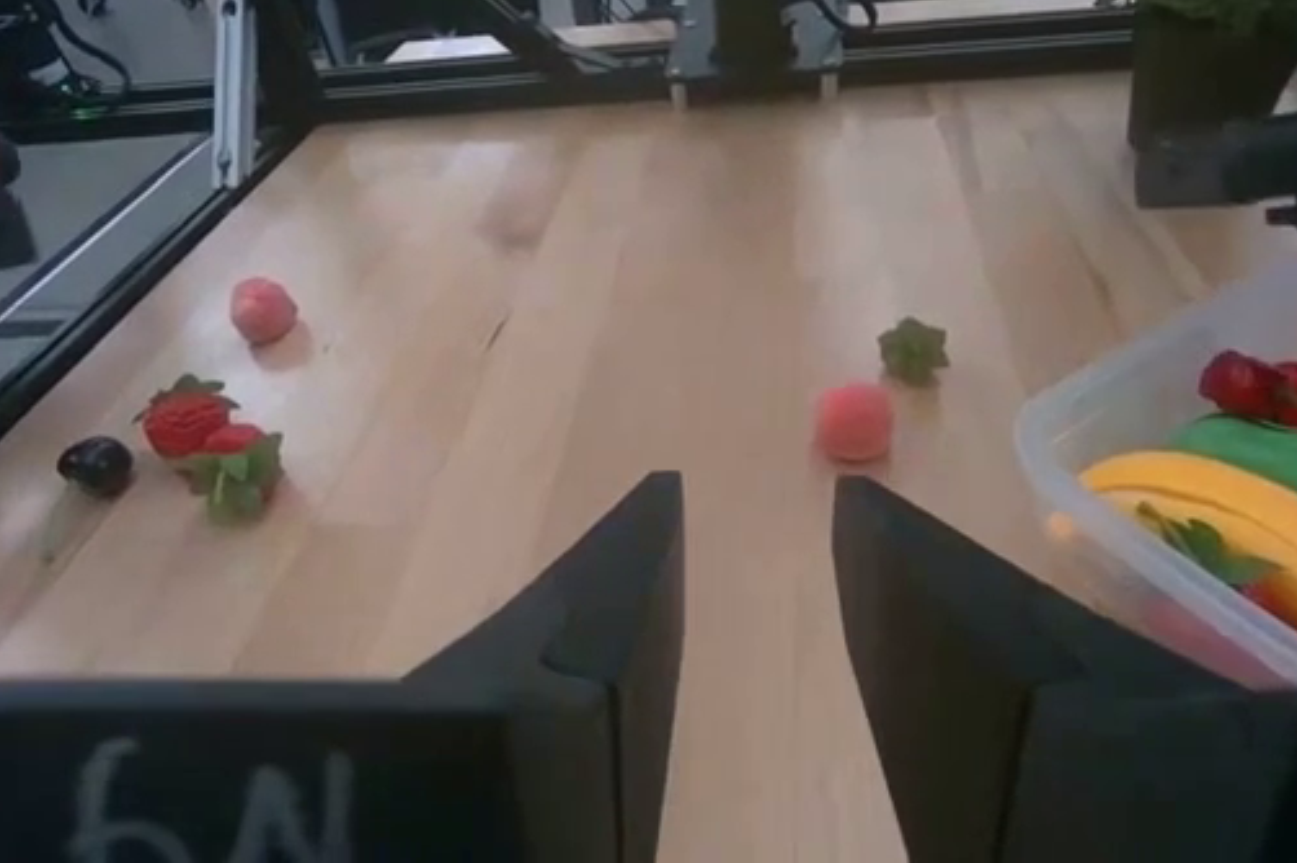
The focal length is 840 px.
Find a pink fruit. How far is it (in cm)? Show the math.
Position in the image: (262, 306)
Opposite edges: (236, 285), (285, 334)
Apparent span = √((285 − 236)² + (334 − 285)²) = 69 px
Physical span ≈ 3.5 cm
Distance from the camera = focal length × physical span / apparent span = 840 × 3.5 / 69 = 42.6 cm
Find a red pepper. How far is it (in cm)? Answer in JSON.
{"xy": [1285, 394], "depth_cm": 28.1}
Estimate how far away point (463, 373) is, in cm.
39.5
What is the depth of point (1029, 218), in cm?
44.4
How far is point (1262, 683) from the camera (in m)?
0.215
